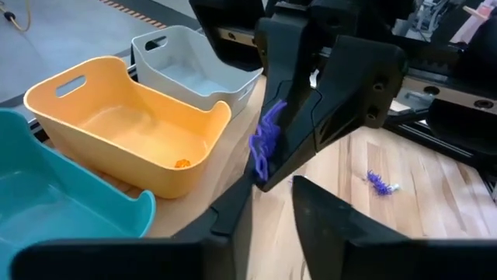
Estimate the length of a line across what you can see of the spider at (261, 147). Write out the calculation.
Actual size ≈ 3.2 cm
Edge pixels: (255, 171), (272, 106)
Size in pixels = sqrt((272 - 255)^2 + (171 - 106)^2) = 67 px
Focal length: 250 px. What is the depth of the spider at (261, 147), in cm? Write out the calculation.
Distance = focal length * actual size / size in pixels = 250 * 3.2 / 67 = 11.9 cm
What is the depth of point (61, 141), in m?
0.28
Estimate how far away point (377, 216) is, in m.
0.39
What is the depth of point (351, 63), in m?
0.11
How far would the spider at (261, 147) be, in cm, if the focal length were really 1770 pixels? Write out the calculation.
Distance = focal length * actual size / size in pixels = 1770 * 3.2 / 67 = 84.5 cm
